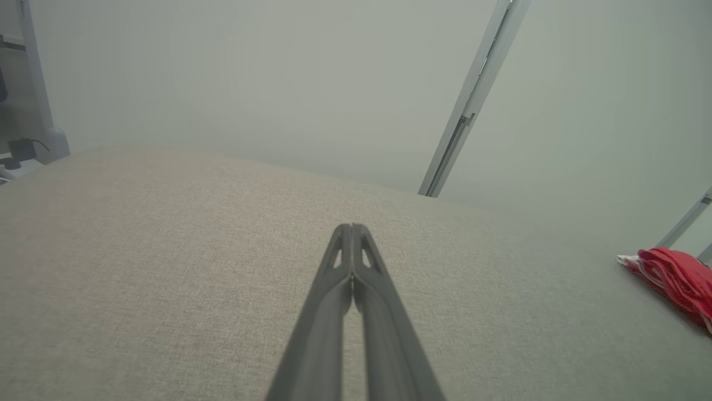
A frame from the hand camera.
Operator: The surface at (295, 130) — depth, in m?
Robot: About 0.674 meters.
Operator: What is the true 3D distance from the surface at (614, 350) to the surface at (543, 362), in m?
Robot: About 0.108 meters.
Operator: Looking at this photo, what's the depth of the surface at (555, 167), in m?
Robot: About 0.795 meters.
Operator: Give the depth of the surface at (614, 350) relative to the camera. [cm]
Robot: About 26.4 centimeters.
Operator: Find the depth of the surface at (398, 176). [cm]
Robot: About 77.4 centimeters.
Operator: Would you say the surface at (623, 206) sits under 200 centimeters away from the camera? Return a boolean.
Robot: True
